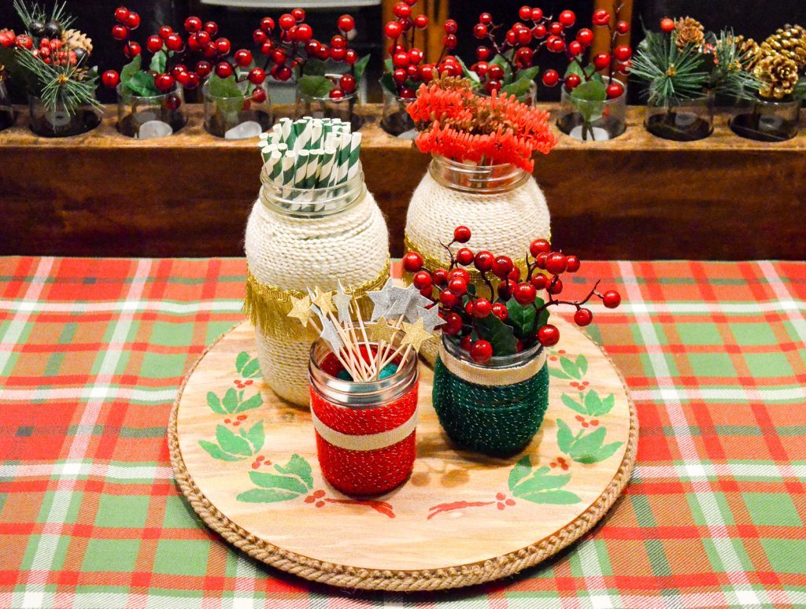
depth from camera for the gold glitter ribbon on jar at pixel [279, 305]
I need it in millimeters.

The gold glitter ribbon on jar at pixel [279, 305] sits about 931 millimeters away.

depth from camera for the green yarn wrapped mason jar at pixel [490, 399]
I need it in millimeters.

The green yarn wrapped mason jar at pixel [490, 399] sits about 905 millimeters away.

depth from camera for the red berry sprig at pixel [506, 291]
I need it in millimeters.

The red berry sprig at pixel [506, 291] sits about 899 millimeters away.

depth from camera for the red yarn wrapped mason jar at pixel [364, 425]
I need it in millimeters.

The red yarn wrapped mason jar at pixel [364, 425] sits about 866 millimeters away.

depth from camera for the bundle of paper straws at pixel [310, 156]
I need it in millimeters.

The bundle of paper straws at pixel [310, 156] sits about 879 millimeters away.

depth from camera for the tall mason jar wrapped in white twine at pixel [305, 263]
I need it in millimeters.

The tall mason jar wrapped in white twine at pixel [305, 263] sits about 908 millimeters away.

